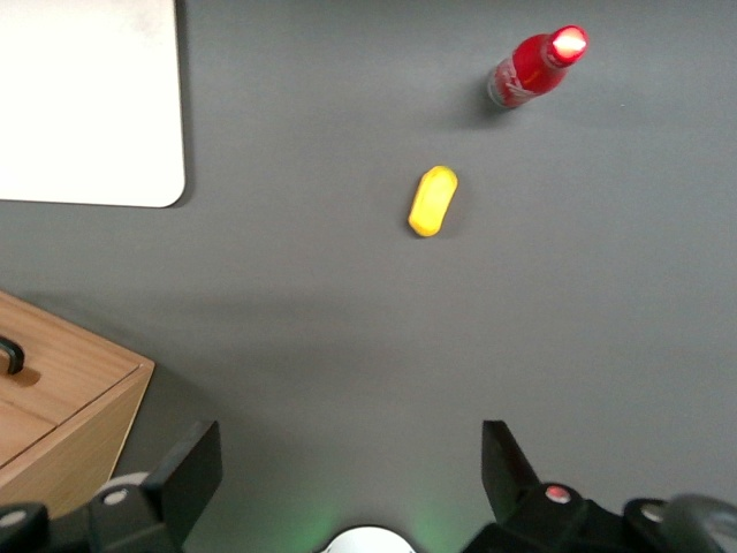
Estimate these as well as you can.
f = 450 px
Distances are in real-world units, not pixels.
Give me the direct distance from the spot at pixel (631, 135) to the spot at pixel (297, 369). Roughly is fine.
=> My estimate is 0.51m.
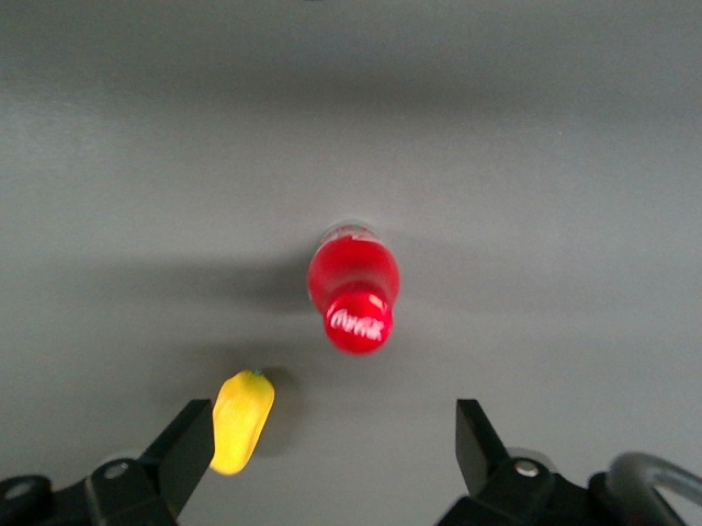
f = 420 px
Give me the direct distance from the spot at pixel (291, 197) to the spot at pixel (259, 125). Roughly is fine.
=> My estimate is 0.06m.
